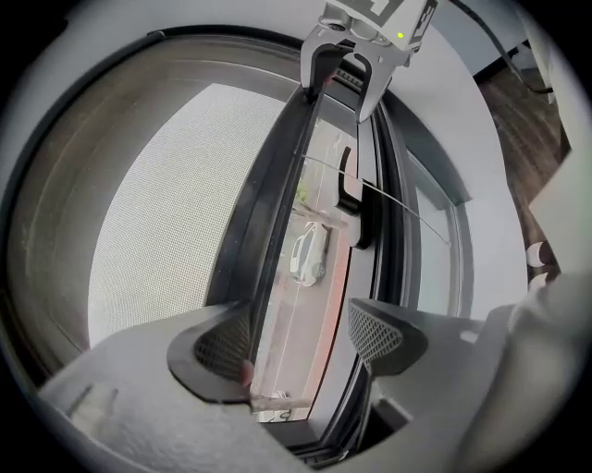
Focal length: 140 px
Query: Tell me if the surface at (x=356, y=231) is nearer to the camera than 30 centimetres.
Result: yes
